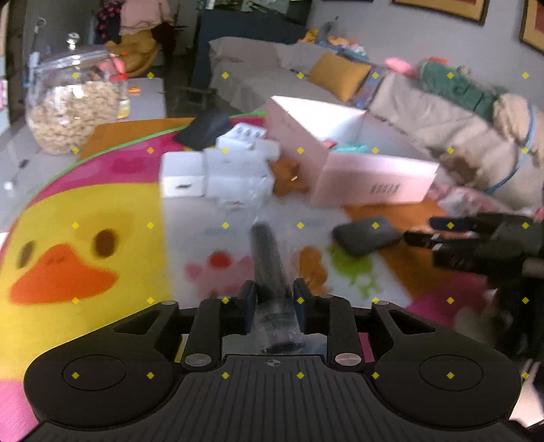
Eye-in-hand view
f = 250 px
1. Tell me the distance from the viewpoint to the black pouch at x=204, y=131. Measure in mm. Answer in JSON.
{"answer_mm": 315}
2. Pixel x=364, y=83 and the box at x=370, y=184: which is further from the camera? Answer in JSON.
{"answer": "pixel x=364, y=83"}
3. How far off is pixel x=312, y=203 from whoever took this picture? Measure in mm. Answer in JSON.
{"answer_mm": 272}
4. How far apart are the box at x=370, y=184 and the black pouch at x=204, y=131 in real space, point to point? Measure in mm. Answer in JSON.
{"answer_mm": 222}
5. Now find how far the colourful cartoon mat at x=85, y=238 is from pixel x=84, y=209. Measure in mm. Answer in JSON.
{"answer_mm": 41}
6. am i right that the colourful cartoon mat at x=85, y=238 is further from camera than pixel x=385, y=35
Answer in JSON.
{"answer": false}
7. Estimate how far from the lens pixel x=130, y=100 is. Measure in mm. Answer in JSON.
{"answer_mm": 784}
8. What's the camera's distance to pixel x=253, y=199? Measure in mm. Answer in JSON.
{"answer_mm": 262}
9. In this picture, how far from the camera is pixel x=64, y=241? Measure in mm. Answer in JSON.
{"answer_mm": 163}
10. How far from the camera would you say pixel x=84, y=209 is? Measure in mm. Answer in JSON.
{"answer_mm": 195}
